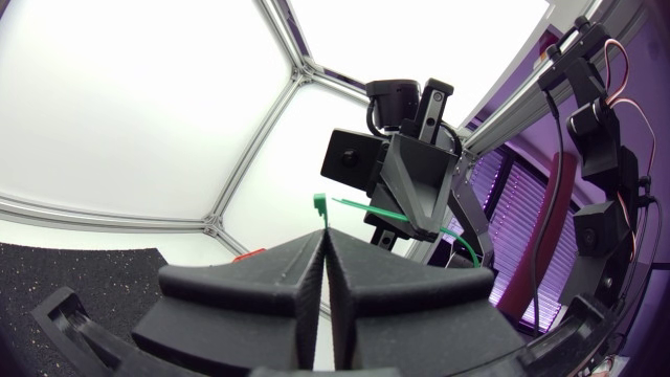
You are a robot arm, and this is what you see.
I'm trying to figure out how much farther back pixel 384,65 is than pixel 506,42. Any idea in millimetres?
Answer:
That's about 333 mm.
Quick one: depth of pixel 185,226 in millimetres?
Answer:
Around 711 mm.
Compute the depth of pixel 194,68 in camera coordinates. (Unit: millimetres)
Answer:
Estimated at 507 mm.
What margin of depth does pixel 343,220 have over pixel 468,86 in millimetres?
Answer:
306 mm more distance.
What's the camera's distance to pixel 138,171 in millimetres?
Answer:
Close to 492 mm.
